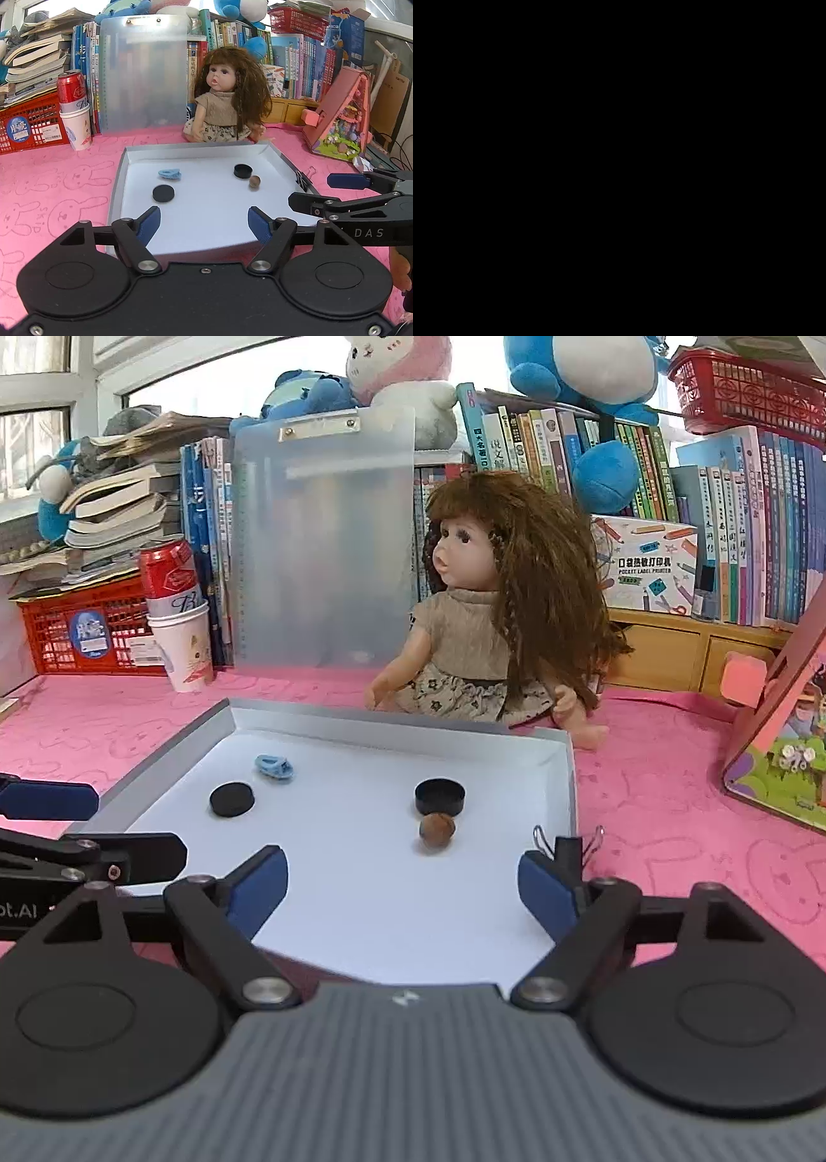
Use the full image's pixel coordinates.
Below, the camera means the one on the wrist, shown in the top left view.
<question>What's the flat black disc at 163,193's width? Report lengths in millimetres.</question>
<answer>34 mm</answer>
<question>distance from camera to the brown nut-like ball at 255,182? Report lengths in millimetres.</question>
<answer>313 mm</answer>
